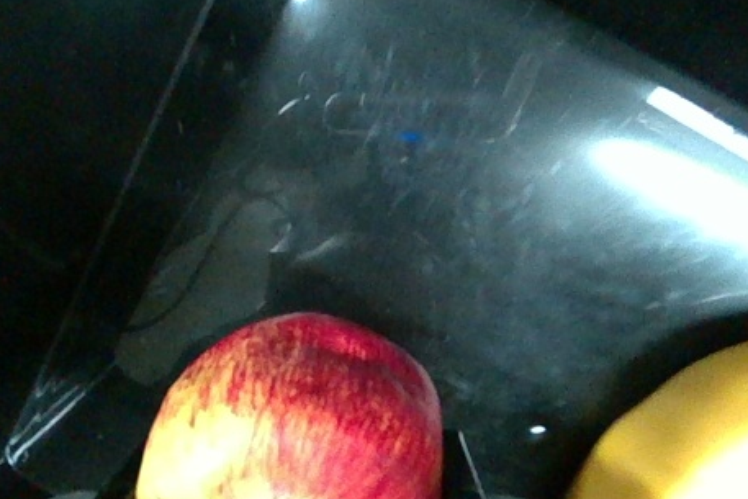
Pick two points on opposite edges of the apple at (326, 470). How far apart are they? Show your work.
Real span: about 6.0 cm
Endpoints: (141, 470), (441, 470)
Span in the image = 441 - 141 = 300 px
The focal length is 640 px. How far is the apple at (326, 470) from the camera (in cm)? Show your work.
Depth = focal length * real span / span in the image = 640 * 6.0 / 300 = 12.8 cm
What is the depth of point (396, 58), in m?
0.18
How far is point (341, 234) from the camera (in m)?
0.19
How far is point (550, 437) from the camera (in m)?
0.20
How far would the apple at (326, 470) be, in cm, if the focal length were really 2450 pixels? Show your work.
Depth = focal length * real span / span in the image = 2450 * 6.0 / 300 = 49.0 cm
